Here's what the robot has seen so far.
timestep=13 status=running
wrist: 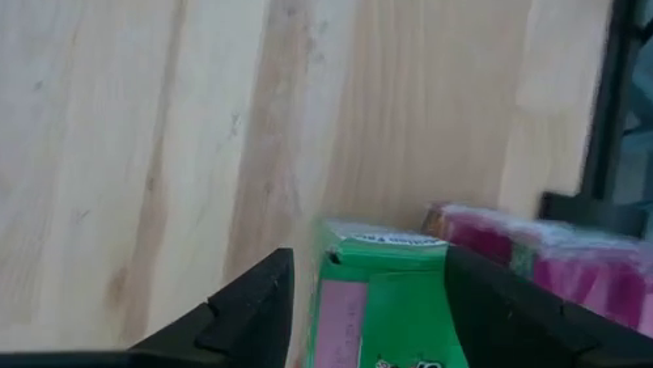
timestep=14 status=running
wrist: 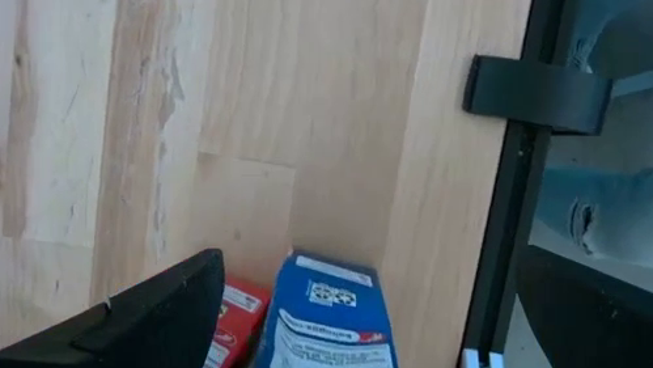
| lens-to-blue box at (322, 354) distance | 121 millimetres |
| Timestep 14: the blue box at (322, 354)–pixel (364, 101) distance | 112 millimetres |
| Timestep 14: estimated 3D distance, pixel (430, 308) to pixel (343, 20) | 139 millimetres |
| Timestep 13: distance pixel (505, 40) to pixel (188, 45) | 171 millimetres |
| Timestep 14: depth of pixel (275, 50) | 190 millimetres |
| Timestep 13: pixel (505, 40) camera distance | 231 millimetres |
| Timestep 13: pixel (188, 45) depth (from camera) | 223 millimetres |
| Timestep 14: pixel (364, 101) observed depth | 191 millimetres |
